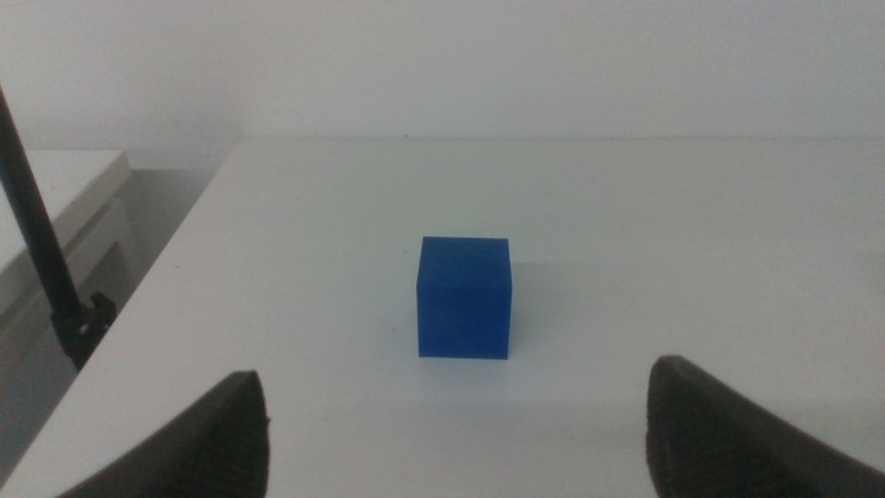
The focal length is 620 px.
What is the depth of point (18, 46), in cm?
58.7
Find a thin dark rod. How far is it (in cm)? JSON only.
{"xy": [42, 235], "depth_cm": 43.3}
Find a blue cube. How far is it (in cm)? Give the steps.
Pixel: (466, 296)
Edge pixels: (463, 238), (463, 357)
Size in pixels = 357 - 238 = 119 px
Physical size ≈ 6.7 cm
Depth = focal length * physical size / size in pixels = 620 * 6.7 / 119 = 34.9 cm
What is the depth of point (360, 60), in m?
0.591
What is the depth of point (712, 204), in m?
0.505
